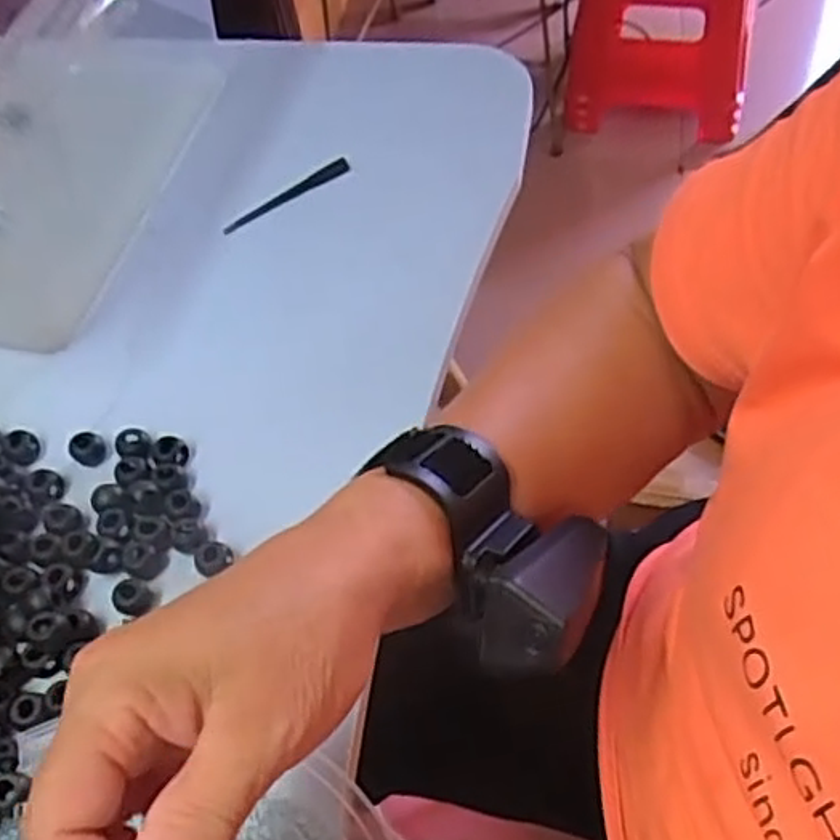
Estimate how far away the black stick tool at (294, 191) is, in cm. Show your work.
Edge pixels: (224, 227), (349, 163)
Physical span parallel to the image plane ≈ 8.6 cm
Span in the image = sqrt((349 - 224)^2 + (227 - 163)^2) = 140 px
Focal length ≈ 900 px
Distance = focal length * physical span / span in the image = 900 * 8.6 / 140 = 55.3 cm
